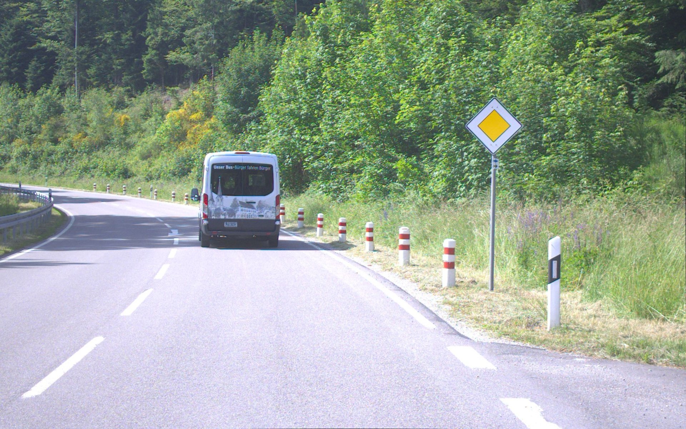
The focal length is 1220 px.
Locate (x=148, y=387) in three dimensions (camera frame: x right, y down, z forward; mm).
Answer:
(-1501, 1371, 9553)

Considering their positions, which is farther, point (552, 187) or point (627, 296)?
point (552, 187)

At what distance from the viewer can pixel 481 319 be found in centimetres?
1407

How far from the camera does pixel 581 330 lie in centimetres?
1280

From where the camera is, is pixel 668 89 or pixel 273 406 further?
pixel 668 89

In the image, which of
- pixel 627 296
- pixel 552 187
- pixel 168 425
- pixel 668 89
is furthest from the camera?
pixel 668 89

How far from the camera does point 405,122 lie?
43659mm

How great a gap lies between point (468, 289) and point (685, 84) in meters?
26.8

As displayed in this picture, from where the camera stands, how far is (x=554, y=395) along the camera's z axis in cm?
909

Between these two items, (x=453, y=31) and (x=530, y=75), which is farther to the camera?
(x=453, y=31)

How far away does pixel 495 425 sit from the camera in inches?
314

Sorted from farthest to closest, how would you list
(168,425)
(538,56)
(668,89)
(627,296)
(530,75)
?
(668,89) > (538,56) > (530,75) > (627,296) > (168,425)

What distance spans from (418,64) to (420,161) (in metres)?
5.71

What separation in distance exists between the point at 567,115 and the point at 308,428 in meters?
24.9

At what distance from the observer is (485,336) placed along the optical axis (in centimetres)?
1278

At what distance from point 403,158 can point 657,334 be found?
31.3 m

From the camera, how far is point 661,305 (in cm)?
1421

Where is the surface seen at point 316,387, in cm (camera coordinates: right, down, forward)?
(-19, 137, 951)

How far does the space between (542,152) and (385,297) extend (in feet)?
53.9

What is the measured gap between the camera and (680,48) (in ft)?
137

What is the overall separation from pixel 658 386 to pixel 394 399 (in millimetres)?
2377

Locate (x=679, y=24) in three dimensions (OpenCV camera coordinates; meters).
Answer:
(11.89, -6.47, 42.97)

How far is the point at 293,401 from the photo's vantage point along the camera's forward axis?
890 cm
